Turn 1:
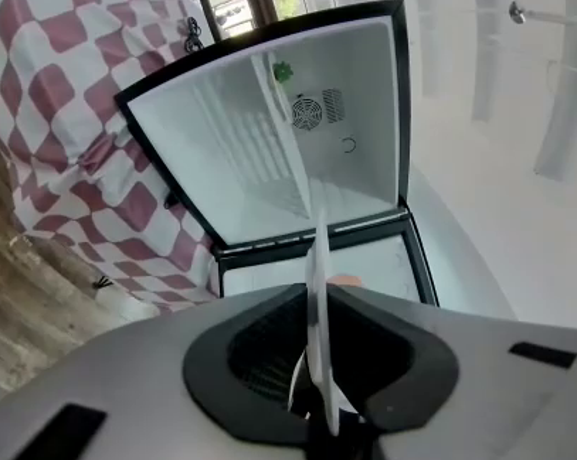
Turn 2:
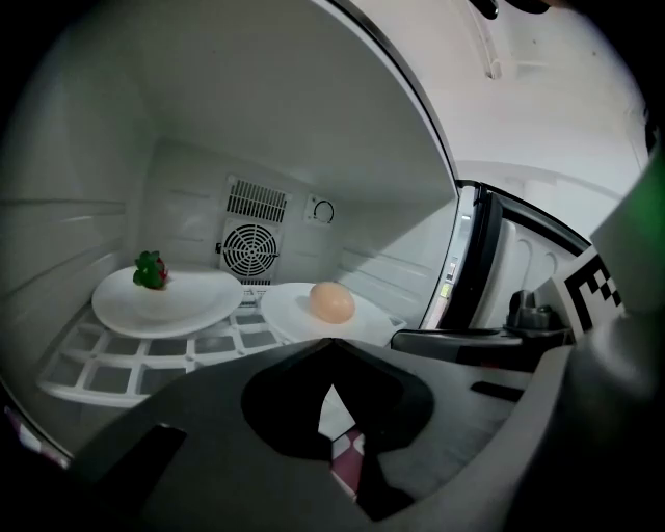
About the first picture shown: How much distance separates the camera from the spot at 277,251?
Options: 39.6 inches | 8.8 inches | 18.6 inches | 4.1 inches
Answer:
18.6 inches
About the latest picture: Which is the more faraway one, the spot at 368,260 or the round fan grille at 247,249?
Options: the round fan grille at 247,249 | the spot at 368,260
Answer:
the spot at 368,260
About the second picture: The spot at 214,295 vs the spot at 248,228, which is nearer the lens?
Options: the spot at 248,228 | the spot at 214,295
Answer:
the spot at 214,295
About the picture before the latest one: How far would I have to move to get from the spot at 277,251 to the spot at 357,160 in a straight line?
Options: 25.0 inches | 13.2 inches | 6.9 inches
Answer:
13.2 inches
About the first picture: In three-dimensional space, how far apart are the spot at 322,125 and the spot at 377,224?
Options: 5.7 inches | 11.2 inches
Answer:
11.2 inches
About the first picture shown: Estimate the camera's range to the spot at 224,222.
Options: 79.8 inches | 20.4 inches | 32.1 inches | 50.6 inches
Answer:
20.4 inches
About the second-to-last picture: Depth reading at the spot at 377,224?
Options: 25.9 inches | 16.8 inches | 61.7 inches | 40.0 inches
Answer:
16.8 inches
